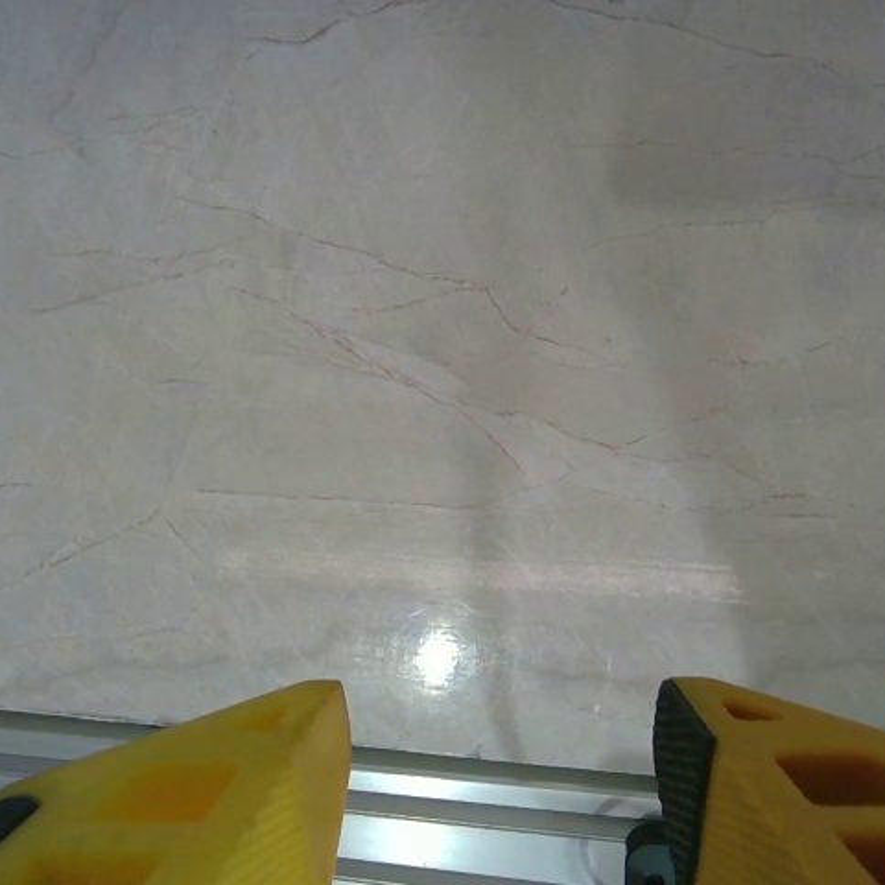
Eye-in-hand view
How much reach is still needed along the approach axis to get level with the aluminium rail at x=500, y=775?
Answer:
0.108 meters
